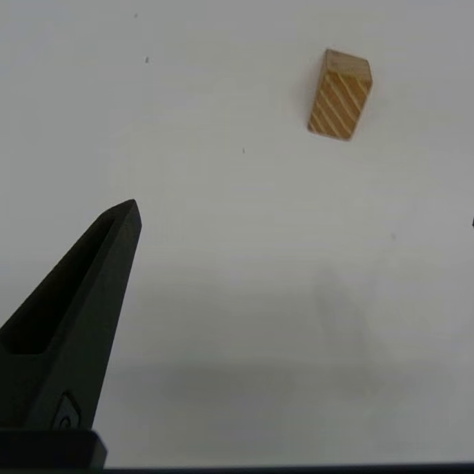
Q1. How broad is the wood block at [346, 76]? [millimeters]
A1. 25

